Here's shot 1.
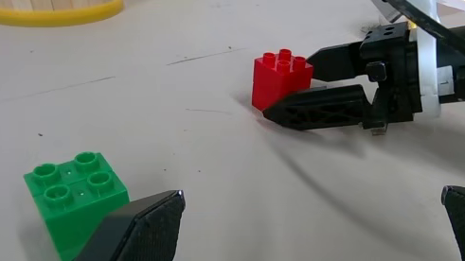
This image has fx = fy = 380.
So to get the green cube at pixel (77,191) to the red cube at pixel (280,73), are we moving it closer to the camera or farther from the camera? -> Farther.
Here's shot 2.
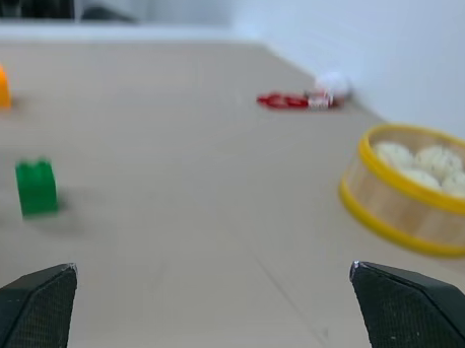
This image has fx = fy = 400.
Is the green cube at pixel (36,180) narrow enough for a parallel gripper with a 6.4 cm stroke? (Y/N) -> Y.
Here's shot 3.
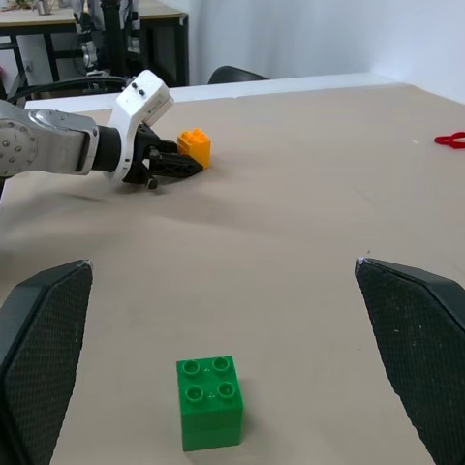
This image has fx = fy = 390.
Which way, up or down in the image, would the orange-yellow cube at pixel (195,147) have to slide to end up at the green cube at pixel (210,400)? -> Down.
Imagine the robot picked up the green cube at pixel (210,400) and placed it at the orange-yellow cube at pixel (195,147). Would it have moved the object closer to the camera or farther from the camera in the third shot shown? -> Farther.
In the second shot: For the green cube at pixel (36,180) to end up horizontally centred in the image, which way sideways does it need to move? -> Right.
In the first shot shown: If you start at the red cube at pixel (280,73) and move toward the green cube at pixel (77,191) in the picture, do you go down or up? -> Down.
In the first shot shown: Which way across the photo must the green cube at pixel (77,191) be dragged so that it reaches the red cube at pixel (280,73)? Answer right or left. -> Right.
